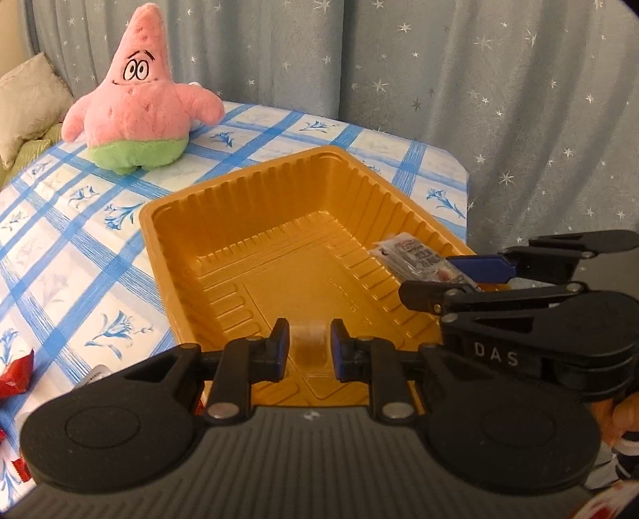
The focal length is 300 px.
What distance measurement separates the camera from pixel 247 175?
26.5 cm

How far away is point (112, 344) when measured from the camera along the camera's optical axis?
0.696ft

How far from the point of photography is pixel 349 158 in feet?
0.961

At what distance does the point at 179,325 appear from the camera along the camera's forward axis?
0.525ft

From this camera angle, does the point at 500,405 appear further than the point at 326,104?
No

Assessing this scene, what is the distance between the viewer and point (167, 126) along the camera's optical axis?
331mm

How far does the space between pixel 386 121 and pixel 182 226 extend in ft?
1.572

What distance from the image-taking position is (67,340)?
0.672 ft

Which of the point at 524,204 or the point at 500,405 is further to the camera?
the point at 524,204

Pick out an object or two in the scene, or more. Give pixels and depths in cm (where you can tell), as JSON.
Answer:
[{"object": "small clear-wrapped candy", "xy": [308, 339]}, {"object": "packet", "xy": [411, 255], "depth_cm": 18.3}, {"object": "orange plastic tray", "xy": [248, 191], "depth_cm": 27.2}, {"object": "pink star-shaped plush toy", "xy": [140, 107], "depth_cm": 29.3}]

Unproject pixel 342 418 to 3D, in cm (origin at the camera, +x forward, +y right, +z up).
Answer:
(5.8, 0.7, -3.6)

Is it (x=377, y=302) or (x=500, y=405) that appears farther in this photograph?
(x=377, y=302)

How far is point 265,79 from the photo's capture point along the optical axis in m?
0.597

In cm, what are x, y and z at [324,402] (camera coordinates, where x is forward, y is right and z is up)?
(19.4, 1.0, -10.7)

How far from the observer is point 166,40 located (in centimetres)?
29.7

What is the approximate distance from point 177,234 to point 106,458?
0.763 ft

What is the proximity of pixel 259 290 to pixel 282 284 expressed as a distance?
2.1 centimetres

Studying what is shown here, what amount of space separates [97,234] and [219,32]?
21.37 inches
